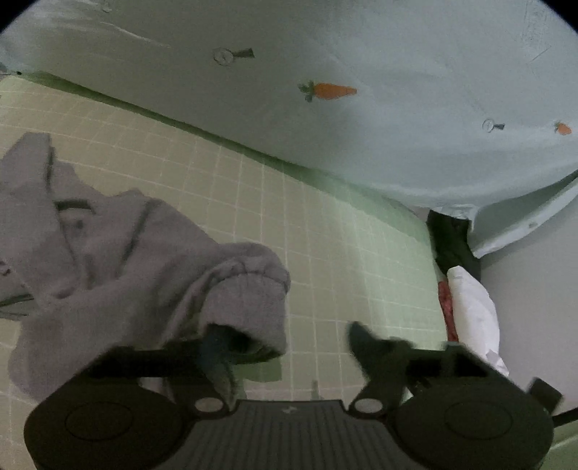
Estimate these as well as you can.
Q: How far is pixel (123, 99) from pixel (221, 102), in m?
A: About 0.18 m, straight-line.
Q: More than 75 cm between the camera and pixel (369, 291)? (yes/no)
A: No.
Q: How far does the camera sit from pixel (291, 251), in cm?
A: Roughly 39 cm.
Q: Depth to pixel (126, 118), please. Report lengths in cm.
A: Maybe 32 cm.
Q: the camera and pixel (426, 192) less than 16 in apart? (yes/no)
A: No.
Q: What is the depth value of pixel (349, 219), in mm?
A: The depth is 506 mm.
